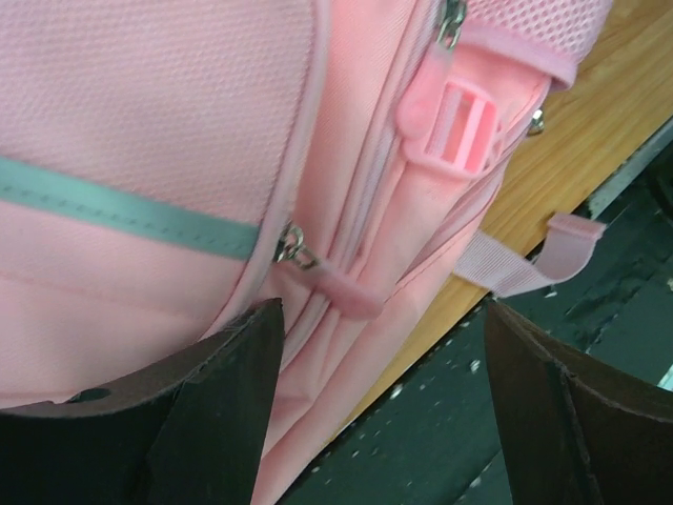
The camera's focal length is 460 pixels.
The surface at [446, 208] sits deeper in the scene than the surface at [97, 319], by 4 centimeters.
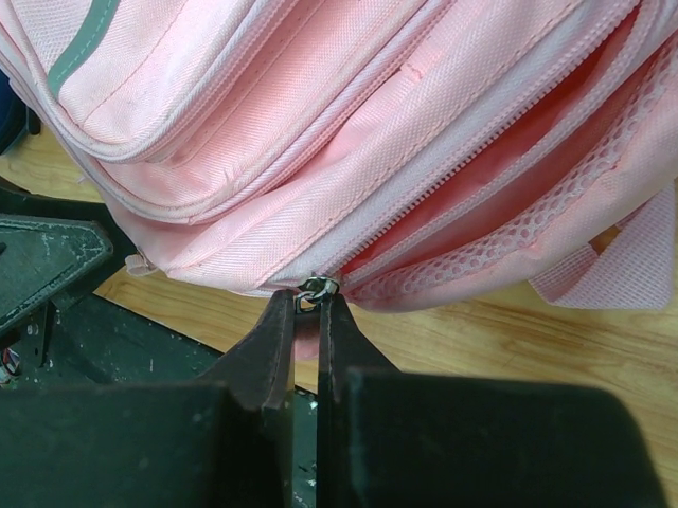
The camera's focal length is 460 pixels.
The surface at [138, 316] sits deeper in the scene than the surface at [31, 269], by 17 centimeters.
